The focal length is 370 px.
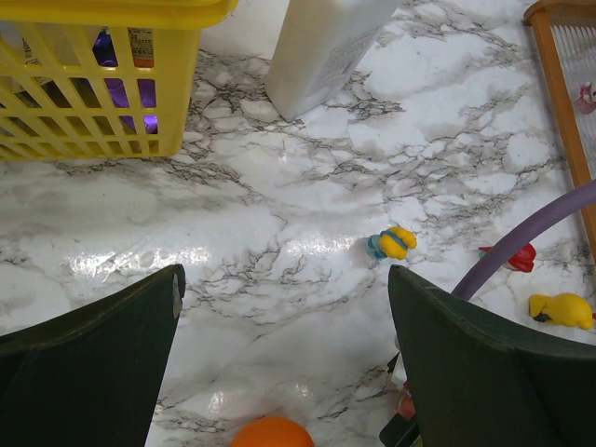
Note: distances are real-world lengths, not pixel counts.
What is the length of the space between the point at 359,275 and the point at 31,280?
0.29 meters

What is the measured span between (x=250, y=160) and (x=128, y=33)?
0.21m

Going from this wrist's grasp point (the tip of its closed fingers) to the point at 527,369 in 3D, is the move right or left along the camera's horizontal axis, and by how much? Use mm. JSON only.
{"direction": "right", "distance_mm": 44}

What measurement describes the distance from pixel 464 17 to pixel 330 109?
242 mm

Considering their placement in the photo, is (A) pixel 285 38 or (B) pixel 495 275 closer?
(A) pixel 285 38

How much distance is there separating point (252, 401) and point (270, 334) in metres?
0.06

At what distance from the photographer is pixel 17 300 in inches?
11.38

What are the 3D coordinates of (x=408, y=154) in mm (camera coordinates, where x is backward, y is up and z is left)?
(-406, 82, -120)

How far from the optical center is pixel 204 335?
320 mm

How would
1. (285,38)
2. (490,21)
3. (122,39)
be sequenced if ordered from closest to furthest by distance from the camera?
(122,39) < (285,38) < (490,21)

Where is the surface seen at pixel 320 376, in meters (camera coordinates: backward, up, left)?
(-0.339, -0.139, -0.019)

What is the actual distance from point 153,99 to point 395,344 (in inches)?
11.92

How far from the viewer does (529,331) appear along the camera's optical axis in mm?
80

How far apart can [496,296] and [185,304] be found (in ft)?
1.08

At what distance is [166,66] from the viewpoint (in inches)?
6.89

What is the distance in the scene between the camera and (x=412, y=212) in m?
0.39

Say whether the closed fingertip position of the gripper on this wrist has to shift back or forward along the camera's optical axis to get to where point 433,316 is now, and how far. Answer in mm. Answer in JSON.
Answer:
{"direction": "back", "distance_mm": 49}

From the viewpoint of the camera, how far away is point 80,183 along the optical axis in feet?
1.03

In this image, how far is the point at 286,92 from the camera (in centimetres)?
33.4

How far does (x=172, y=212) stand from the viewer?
331mm

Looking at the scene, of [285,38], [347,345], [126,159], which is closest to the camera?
[285,38]

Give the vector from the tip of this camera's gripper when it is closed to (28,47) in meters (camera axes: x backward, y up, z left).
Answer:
(-0.004, 0.095, 0.109)

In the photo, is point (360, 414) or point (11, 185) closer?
point (11, 185)

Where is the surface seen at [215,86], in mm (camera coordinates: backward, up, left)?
(-363, 142, 85)

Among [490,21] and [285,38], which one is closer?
[285,38]

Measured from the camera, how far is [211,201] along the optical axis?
0.34m

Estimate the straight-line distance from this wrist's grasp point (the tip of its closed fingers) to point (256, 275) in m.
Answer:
0.20
